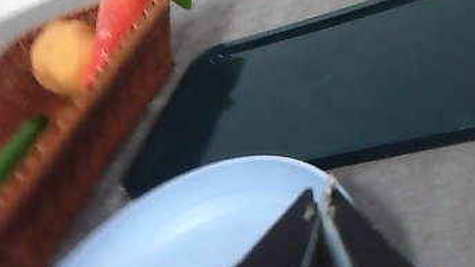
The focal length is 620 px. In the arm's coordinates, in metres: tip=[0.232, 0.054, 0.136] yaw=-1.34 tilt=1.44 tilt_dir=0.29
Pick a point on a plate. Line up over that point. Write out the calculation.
Plate: at (164, 259)
Where the gripper would land: below the picture
Offset right in the picture ≈ -0.151 m
Offset up in the picture ≈ 0.163 m
Picture right, in the arm's axes = (cos(yaw), sin(yaw)) = (cos(-1.34), sin(-1.34)) = (0.229, -0.973)
Picture up, in the arm's axes = (-sin(yaw), cos(yaw)) = (0.973, 0.229)
Move = offset right × picture right + offset up × picture up = -0.151 × (0.229, -0.973) + 0.163 × (0.973, 0.229) = (0.124, 0.184) m
Target = tip + move = (0.232, 0.054) + (0.124, 0.184) = (0.356, 0.238) m
Length of the move = √(0.124² + 0.184²) = 0.222 m
Lined up before moving (within 0.02 m)? 0.222 ≥ 0.02, so no
